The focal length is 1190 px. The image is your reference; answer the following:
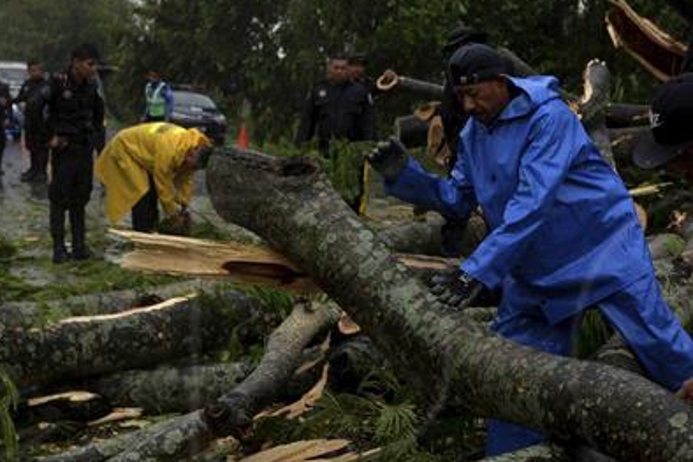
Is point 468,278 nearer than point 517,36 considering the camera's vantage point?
Yes

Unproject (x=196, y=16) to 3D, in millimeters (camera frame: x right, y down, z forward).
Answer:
(-4343, -6190, 34841)

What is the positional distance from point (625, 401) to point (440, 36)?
13.4m

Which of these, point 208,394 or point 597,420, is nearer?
point 597,420

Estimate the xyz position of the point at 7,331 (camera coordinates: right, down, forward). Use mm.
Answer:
(-1475, 437, 5194)

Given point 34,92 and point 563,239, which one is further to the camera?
point 34,92

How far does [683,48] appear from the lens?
798 centimetres

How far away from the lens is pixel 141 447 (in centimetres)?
424

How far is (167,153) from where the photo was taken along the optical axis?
901 cm

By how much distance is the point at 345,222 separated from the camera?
14.4 feet

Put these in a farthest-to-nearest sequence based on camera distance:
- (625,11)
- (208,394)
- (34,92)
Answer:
(34,92) > (625,11) > (208,394)

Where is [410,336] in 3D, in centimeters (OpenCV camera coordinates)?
(23, 37, 419)

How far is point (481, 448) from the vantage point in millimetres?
4652

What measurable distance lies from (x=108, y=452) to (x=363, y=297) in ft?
3.67

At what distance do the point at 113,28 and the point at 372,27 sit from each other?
73.7 feet

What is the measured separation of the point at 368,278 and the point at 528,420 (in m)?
0.81

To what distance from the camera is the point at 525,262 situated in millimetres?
4509

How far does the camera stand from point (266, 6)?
101 feet

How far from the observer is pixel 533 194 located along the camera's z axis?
4306 mm

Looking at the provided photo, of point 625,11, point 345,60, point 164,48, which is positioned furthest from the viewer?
point 164,48

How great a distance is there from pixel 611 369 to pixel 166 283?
4.11 m

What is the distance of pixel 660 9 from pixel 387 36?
14.4 feet

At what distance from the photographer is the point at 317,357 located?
17.1 ft
